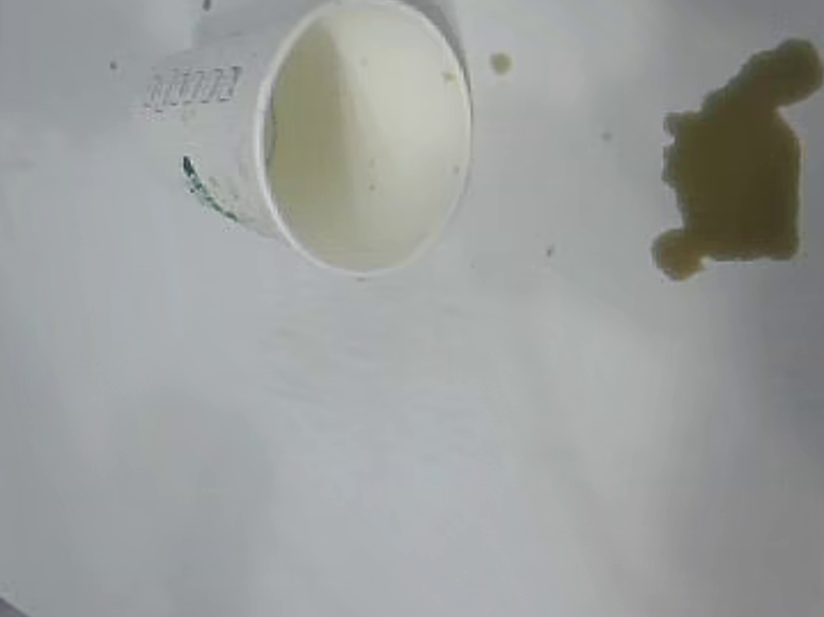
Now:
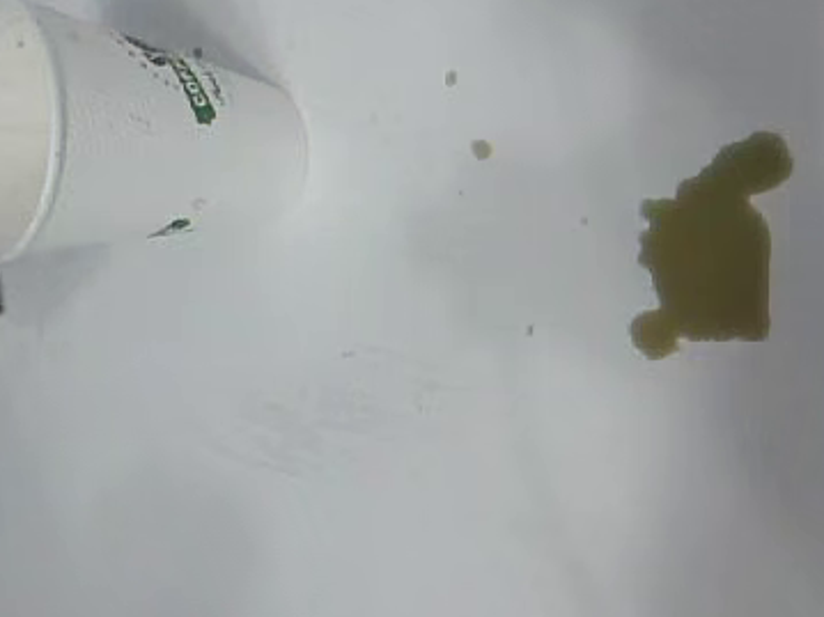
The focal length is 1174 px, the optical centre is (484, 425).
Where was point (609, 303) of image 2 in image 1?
[632, 222]
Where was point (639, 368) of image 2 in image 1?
[661, 288]
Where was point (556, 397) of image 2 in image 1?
[576, 320]
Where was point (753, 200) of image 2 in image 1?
[783, 112]
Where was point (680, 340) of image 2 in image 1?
[705, 260]
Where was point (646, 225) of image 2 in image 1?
[670, 141]
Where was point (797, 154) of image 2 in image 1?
out of view
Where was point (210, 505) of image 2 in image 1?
[225, 432]
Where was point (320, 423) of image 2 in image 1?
[335, 348]
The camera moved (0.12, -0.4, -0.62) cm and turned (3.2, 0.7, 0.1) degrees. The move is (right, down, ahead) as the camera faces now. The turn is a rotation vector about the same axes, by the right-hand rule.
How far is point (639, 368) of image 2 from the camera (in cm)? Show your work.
Match in image 1: (661, 288)
Lens distortion: small
With the camera's turn undone = (661, 288) rotated by (-3.2, -0.7, -0.1) degrees = (645, 354)
Parallax in y = 354 − 368 = -14 px
Pixels from centre = 354 − 425 = -71 px
Depth = (focal length × move down − pixels from centre × move ahead) ÷ parallax = (1174 × (-0.4) − (-71) × (-0.62)) ÷ (-14) = (-469.6 − 44.02) ÷ (-14) = -513.62 ÷ (-14) = 36.7 cm
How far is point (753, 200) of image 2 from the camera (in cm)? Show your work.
Match in image 1: (783, 112)
Lens distortion: small
With the camera's turn undone = (783, 112) rotated by (-3.2, -0.7, -0.1) degrees = (763, 182)
Parallax in y = 182 − 200 = -18 px
Pixels from centre = 182 − 425 = -243 px
Depth = (focal length × move down − pixels from centre × move ahead) ÷ parallax = (1174 × (-0.4) − (-243) × (-0.62)) ÷ (-18) = (-469.6 − 150.66) ÷ (-18) = -620.26 ÷ (-18) = 34.5 cm
